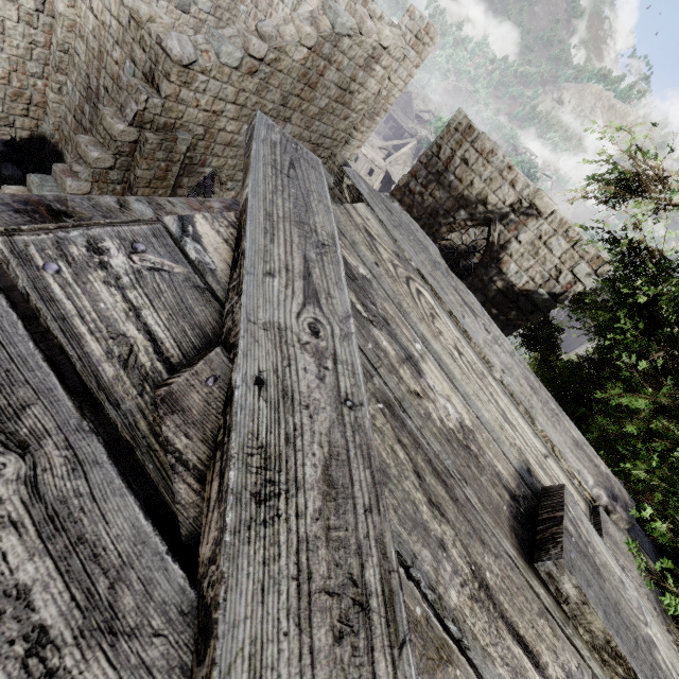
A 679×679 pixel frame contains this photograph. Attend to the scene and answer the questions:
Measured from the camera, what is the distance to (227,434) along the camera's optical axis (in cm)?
101

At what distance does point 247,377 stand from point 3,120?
1700 cm

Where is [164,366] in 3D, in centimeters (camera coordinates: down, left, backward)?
(9, 59, -115)

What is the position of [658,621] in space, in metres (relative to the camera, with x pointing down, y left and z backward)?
(1.82, -2.06, -2.20)

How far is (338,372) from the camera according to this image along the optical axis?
140cm

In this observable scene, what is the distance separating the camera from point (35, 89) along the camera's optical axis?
450 inches

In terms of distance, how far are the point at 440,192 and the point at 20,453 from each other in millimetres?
11448

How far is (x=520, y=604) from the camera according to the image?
1641 mm

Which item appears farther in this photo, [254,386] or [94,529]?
[254,386]

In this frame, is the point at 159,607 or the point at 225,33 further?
the point at 225,33

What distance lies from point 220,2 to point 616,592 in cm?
2450

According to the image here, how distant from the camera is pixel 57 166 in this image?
9562mm

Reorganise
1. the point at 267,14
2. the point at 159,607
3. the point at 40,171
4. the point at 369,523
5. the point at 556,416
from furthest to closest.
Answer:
the point at 267,14 > the point at 40,171 > the point at 556,416 > the point at 369,523 > the point at 159,607

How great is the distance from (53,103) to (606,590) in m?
17.8

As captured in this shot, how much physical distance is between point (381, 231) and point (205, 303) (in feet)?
5.79

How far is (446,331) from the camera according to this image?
257 centimetres

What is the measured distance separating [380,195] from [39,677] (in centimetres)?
324

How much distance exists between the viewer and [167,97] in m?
9.38

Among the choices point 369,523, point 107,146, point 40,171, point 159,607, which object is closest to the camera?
point 159,607

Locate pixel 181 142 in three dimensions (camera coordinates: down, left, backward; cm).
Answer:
(-605, 484, -1043)

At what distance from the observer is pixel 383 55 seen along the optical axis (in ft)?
44.0

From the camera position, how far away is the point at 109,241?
1249 mm

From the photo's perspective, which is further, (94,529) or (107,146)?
(107,146)
